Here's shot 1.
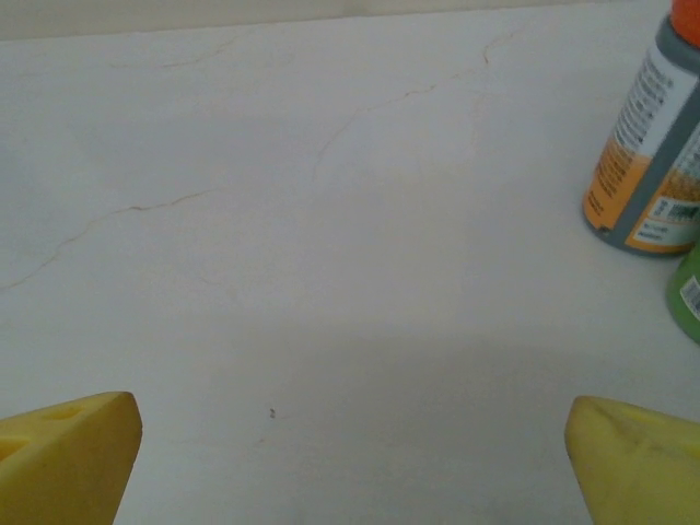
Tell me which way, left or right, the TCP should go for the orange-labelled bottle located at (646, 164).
right
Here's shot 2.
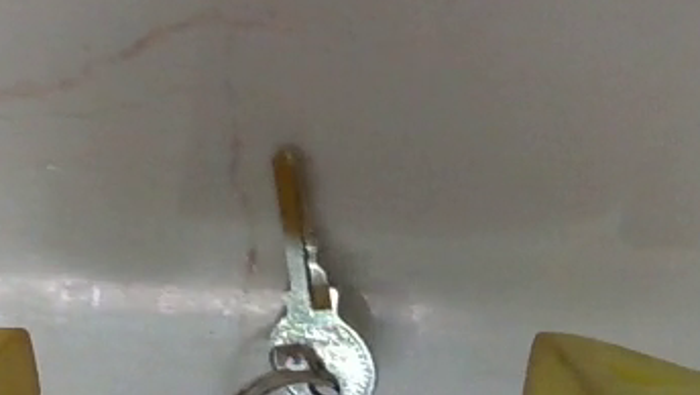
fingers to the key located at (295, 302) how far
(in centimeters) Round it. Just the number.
2
